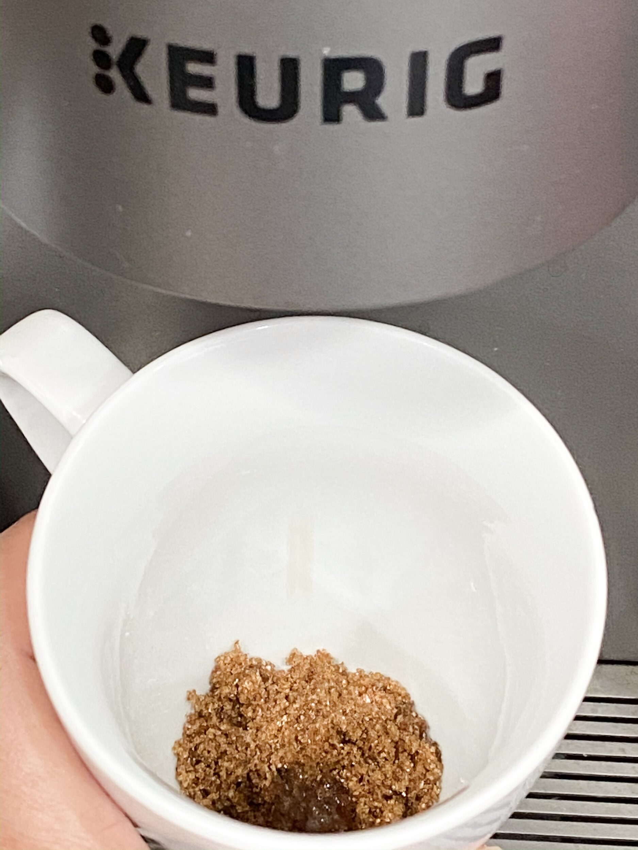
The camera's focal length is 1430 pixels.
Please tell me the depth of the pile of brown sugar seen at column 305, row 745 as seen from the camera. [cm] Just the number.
23.2
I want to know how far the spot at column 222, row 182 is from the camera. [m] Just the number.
0.137
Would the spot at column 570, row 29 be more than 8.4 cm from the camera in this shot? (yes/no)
Yes
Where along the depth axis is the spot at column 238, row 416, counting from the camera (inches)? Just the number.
8.9
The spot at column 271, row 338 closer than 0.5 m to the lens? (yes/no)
Yes
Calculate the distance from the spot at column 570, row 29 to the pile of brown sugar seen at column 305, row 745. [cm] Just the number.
13.5
